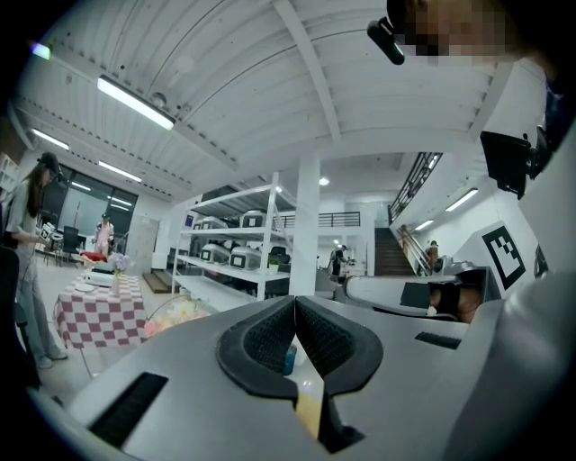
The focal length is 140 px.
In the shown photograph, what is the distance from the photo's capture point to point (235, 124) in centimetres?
158.2

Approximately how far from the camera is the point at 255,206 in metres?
1.852

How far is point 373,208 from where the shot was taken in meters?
6.808

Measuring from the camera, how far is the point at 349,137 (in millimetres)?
1590

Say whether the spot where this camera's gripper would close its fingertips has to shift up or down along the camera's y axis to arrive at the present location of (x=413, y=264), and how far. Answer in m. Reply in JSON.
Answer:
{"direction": "down", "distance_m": 1.079}

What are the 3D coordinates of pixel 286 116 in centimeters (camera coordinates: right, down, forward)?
(-6.7, -145.5, 147.3)

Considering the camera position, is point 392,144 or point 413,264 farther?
point 413,264

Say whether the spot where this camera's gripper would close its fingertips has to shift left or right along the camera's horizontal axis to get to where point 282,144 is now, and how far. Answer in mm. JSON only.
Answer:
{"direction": "left", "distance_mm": 163}

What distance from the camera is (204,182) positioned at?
3050 mm

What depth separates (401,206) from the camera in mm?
4652

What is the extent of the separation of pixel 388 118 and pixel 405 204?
4.367 m

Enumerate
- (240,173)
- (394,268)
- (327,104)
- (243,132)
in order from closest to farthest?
(327,104) → (243,132) → (240,173) → (394,268)

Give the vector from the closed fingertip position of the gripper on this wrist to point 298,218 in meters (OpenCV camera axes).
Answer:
(0.068, -0.177, 1.478)

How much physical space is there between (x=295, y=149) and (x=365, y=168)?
19.117ft

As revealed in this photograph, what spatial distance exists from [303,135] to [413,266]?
4790 mm

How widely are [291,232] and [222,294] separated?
5.468 m

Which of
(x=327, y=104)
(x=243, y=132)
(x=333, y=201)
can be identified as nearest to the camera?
(x=327, y=104)

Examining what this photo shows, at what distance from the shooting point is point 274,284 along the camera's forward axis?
5.752 ft

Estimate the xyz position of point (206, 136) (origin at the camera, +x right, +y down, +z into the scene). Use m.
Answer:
(-1.371, -1.490, 1.736)

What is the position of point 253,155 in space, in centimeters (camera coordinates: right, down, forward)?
(-69.5, -133.3, 224.6)

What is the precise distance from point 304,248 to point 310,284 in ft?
1.371

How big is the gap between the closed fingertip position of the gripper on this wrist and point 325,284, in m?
1.790

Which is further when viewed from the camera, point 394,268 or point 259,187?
point 394,268

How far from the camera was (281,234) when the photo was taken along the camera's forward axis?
4.681 feet

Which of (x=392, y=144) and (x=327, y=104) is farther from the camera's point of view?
(x=392, y=144)

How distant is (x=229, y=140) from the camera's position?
186.2cm

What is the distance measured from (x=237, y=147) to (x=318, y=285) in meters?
2.518
